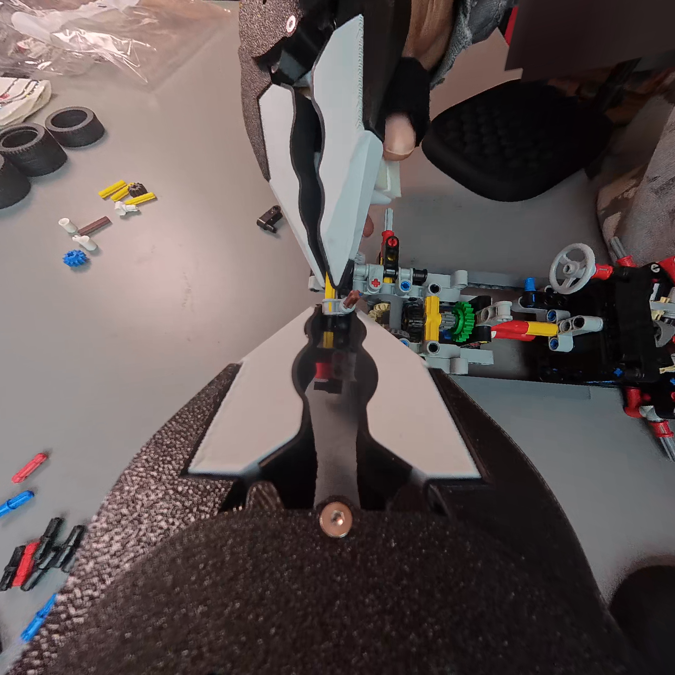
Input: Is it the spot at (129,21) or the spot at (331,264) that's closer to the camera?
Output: The spot at (331,264).
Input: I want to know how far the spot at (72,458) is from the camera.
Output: 15 cm.
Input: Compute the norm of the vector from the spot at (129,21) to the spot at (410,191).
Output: 42 cm.
